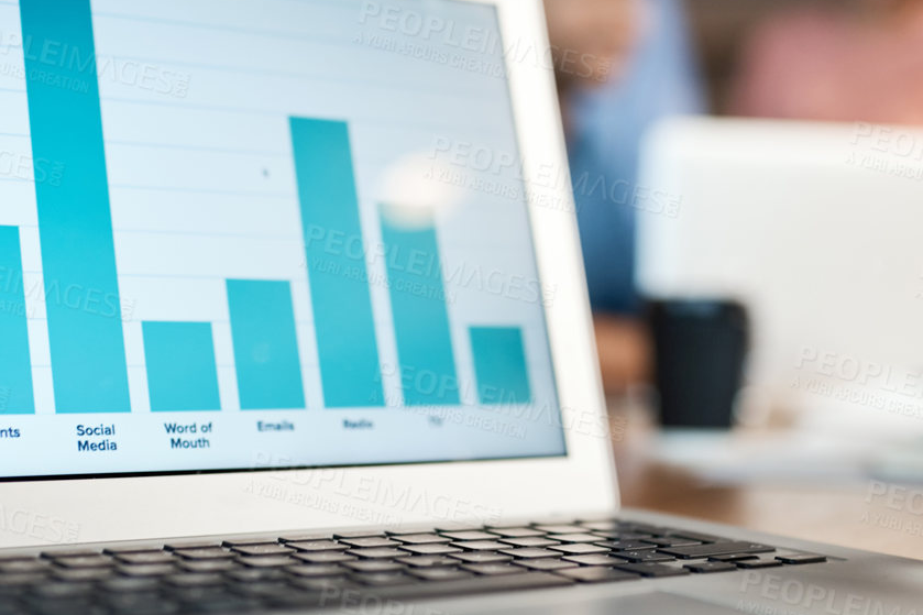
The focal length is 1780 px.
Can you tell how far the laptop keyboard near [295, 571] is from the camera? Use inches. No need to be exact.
about 18 inches

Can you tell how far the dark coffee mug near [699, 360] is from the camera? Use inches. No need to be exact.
about 44 inches

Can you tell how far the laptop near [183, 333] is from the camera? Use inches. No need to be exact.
about 22 inches

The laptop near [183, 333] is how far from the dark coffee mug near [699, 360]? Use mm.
about 611 millimetres

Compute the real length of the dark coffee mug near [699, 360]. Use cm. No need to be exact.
about 8 centimetres

